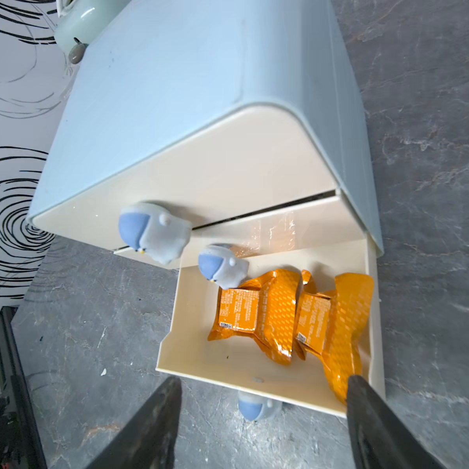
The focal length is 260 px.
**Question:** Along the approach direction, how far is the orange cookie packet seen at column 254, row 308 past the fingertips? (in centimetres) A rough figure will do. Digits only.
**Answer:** 11

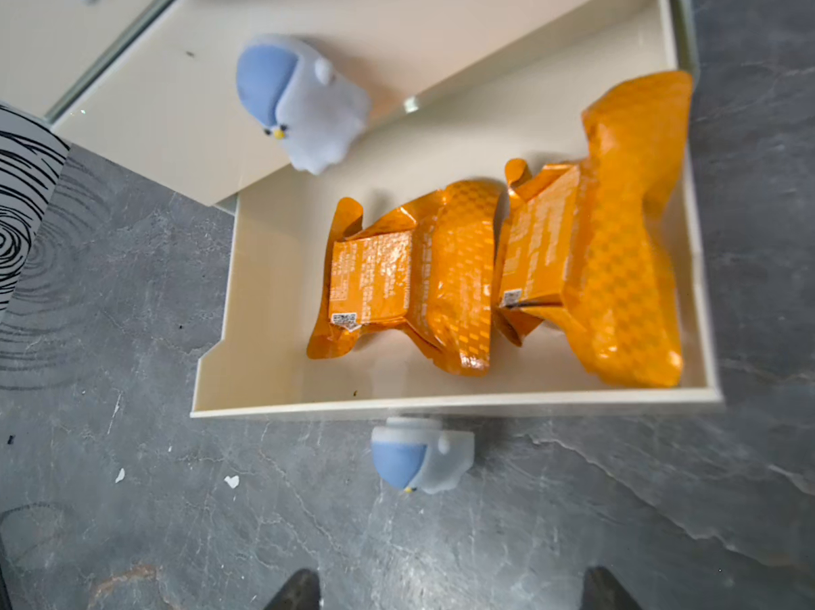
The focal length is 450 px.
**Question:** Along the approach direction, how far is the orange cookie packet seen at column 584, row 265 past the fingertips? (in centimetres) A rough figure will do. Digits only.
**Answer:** 4

